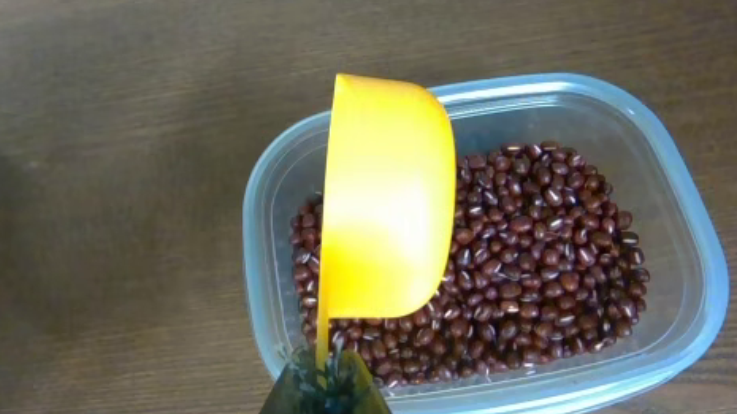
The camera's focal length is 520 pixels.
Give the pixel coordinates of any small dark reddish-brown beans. (544, 259)
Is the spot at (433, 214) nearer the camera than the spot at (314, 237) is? yes
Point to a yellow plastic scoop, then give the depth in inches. (385, 203), 4.3 inches
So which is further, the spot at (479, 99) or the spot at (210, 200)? the spot at (210, 200)
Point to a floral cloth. no floral cloth in view
